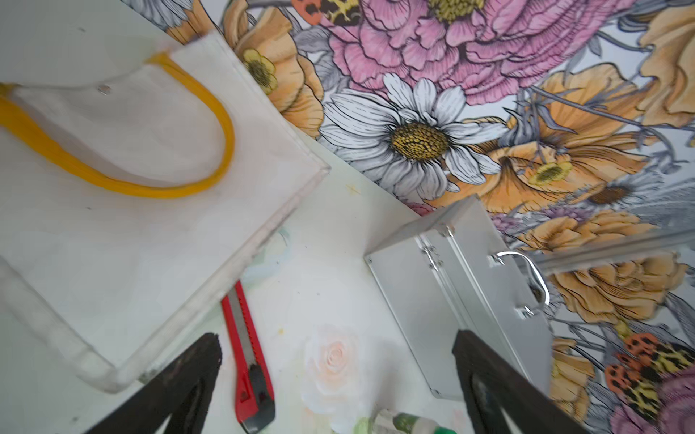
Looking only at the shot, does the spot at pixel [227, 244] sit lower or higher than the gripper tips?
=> Higher
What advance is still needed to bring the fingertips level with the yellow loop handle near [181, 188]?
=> 0.182 m
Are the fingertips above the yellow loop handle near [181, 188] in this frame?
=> No
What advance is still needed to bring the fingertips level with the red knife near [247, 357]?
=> 0.107 m
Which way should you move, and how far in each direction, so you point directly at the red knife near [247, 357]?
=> Left by 0.101 m, down by 0.165 m
